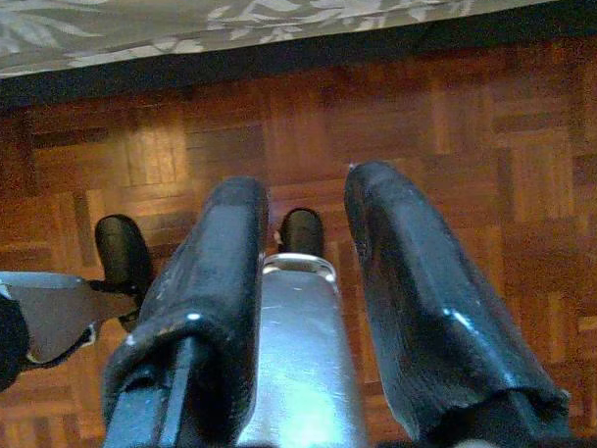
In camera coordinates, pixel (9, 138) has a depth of 26.3 inches.
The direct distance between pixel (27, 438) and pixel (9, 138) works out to 21.7 inches.
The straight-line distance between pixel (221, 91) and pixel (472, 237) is 20.0 inches.
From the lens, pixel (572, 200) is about 26.8 inches away.
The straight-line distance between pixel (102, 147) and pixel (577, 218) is 33.1 inches.
